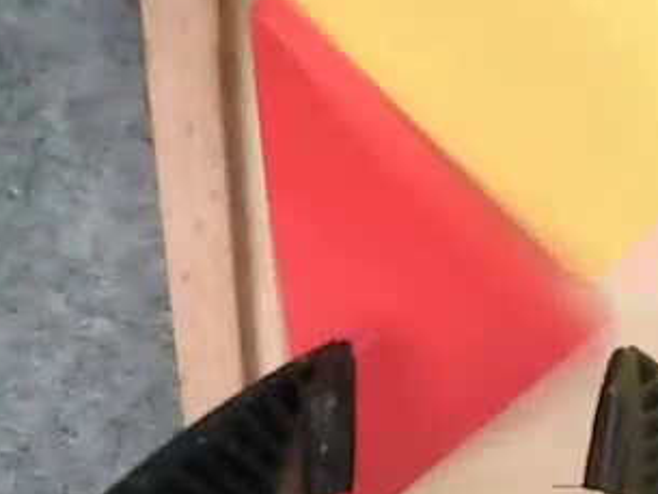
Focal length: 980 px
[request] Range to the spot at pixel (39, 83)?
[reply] 0.146 m
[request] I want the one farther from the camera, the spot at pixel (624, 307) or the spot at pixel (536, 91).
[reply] The spot at pixel (624, 307)
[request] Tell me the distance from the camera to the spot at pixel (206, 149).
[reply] 0.144 m
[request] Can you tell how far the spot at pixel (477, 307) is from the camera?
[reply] 0.144 m
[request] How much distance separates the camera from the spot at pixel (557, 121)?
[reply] 0.146 m
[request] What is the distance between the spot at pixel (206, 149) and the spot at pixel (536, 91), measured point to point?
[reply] 0.050 m
